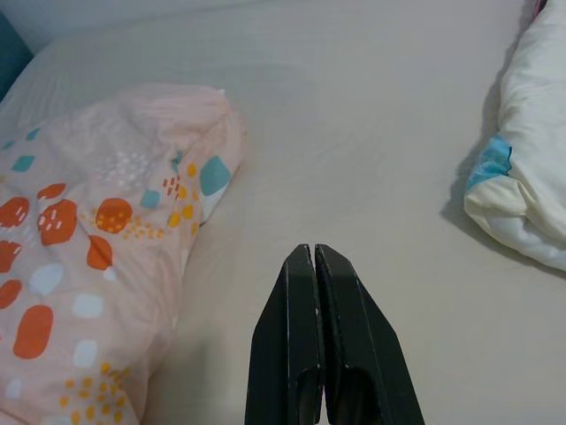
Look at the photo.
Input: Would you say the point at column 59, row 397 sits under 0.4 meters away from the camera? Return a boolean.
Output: True
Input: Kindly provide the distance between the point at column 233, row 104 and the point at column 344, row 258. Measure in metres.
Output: From the point at column 233, row 104 to the point at column 344, row 258 it is 0.488 meters.
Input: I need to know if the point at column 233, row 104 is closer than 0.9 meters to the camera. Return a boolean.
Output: True
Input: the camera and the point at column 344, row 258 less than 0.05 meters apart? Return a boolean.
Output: False
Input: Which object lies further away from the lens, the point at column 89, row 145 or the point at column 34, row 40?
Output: When the point at column 89, row 145 and the point at column 34, row 40 are compared by camera distance, the farther is the point at column 34, row 40.
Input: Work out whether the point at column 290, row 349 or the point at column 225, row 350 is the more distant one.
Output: Of the two, the point at column 290, row 349 and the point at column 225, row 350, the farther is the point at column 225, row 350.
